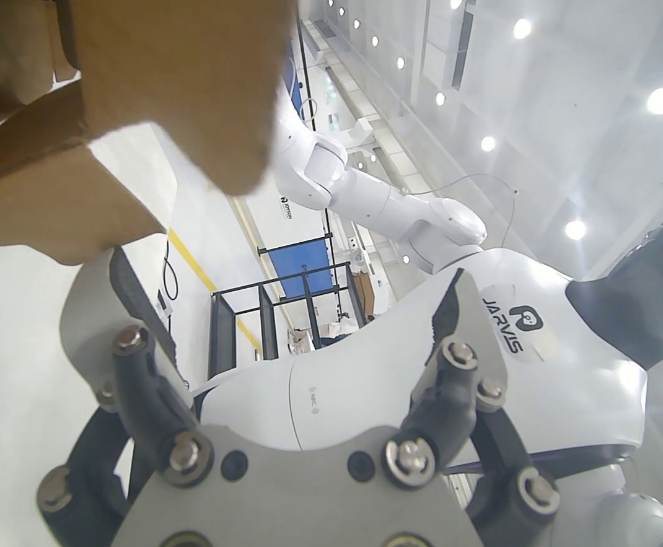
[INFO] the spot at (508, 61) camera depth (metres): 3.37
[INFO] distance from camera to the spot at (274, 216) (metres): 3.84
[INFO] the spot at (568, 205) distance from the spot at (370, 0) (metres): 4.84
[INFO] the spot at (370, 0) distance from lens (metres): 4.99
